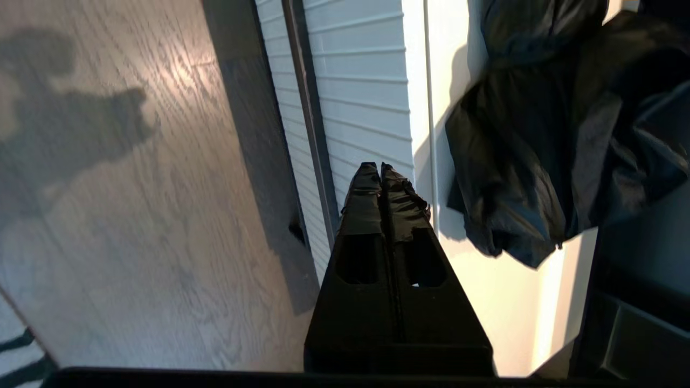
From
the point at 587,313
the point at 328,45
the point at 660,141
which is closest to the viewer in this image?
the point at 660,141

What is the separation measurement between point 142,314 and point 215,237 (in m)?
0.183

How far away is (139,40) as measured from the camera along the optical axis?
495 millimetres

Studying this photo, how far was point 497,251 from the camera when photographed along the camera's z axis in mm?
262

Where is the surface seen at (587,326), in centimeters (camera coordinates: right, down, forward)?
(42.7, 23.2, 60.9)

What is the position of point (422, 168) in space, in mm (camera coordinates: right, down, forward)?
(60, -21, 273)

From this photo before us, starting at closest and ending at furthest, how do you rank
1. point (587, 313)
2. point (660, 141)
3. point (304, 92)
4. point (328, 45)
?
point (660, 141) → point (328, 45) → point (304, 92) → point (587, 313)

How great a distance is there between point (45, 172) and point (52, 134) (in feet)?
0.181

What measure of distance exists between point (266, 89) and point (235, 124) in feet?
0.266

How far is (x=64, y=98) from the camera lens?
47.3cm

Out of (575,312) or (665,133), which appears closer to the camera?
(665,133)

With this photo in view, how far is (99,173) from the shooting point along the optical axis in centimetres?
51.8

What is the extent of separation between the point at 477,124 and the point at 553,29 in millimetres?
73

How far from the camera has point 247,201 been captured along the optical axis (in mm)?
647

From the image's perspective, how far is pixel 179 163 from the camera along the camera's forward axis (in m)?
0.569

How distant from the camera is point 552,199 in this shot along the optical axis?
23.3 cm

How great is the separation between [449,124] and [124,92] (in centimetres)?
48.0

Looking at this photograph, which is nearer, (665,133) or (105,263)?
(665,133)

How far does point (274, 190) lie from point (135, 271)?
0.891 feet

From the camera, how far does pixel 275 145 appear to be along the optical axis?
2.112 feet

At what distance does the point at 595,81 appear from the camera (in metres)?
0.203

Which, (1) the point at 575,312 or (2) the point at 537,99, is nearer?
(2) the point at 537,99

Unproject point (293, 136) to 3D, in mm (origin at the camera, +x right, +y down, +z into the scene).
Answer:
(-75, -83, 490)
